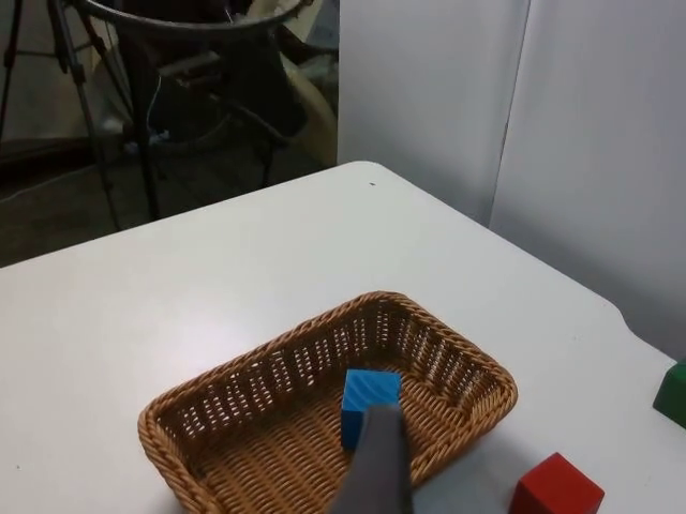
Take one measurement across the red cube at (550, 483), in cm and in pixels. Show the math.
True span ≈ 6.0 cm
Edges: (518, 483), (594, 483)
Span in the image = 594 − 518 = 76 px
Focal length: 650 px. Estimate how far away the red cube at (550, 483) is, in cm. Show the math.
Depth = focal length × true span / span in the image = 650 × 6.0 / 76 = 51.3 cm
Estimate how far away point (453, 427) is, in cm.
61.2
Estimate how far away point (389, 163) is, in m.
1.159
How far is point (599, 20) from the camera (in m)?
0.736
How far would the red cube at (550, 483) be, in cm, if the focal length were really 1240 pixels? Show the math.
Depth = focal length × true span / span in the image = 1240 × 6.0 / 76 = 97.9 cm
